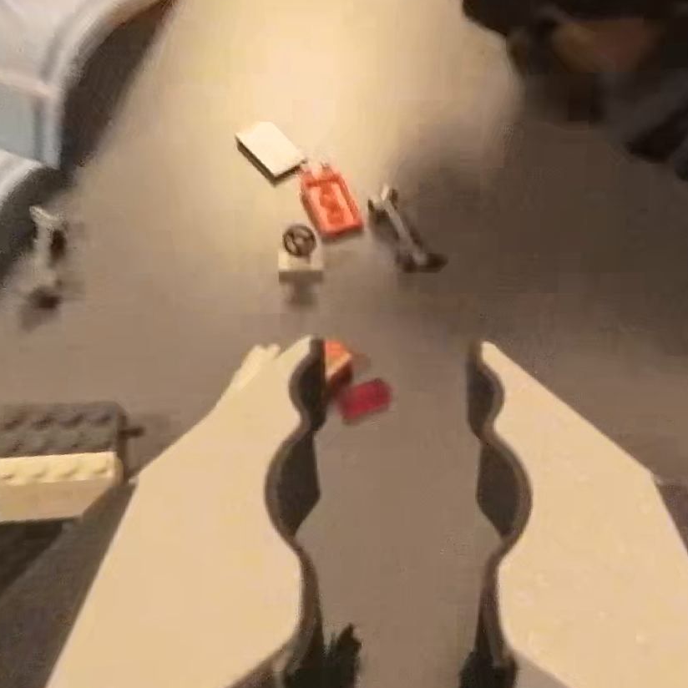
Q: Camera distance of pixel 538,71? No need to be exact.
A: The depth is 31 cm.
Q: How long would a straight line from pixel 357,21 to pixel 538,71 be? No need to be exact.
A: Estimated: 8 cm.
Q: Pick the farther one: pixel 253,661 or pixel 395,36.
A: Probably pixel 395,36.
Q: please estimate depth for pixel 357,21
No need to be exact.
A: About 32 cm.
Q: Which one is closer to the lens, pixel 204,569 or pixel 581,70, in this image?
A: Pretty sure it's pixel 204,569.
Q: Tell me how far it is between pixel 253,661 and pixel 581,70. No need to be exact.
A: Around 31 cm, point to point.
